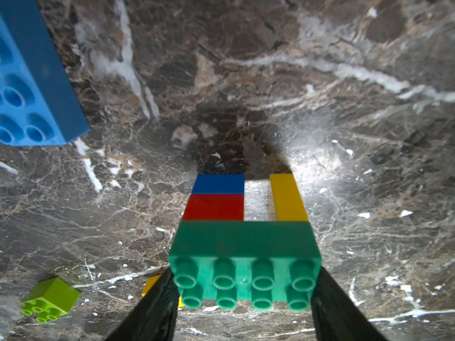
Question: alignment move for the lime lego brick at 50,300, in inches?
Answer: left 7.2; down 4.1

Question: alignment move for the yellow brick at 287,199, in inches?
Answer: right 1.0; up 1.0

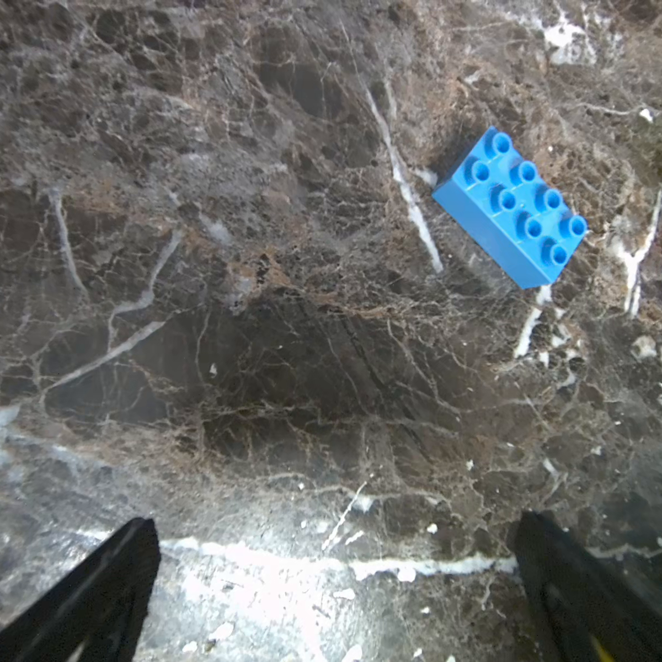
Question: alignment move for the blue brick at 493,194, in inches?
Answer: right 2.7; up 2.4

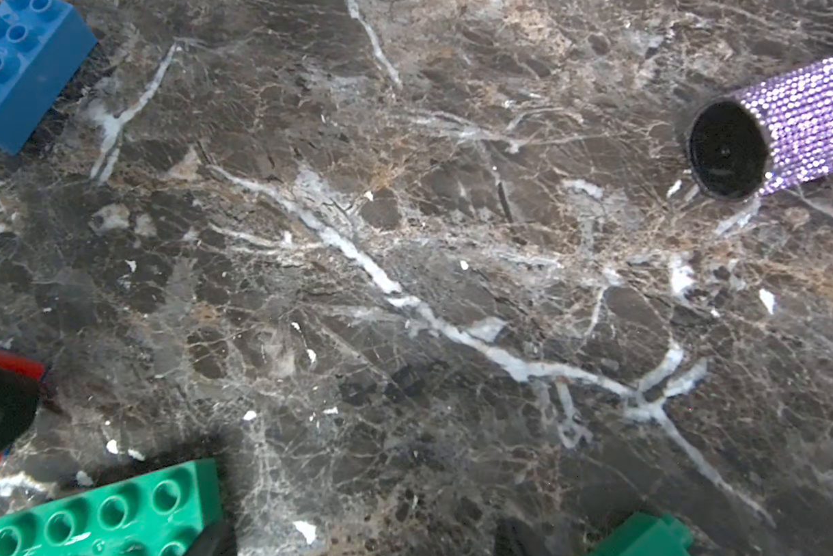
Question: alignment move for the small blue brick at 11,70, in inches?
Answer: left 5.7; up 3.0

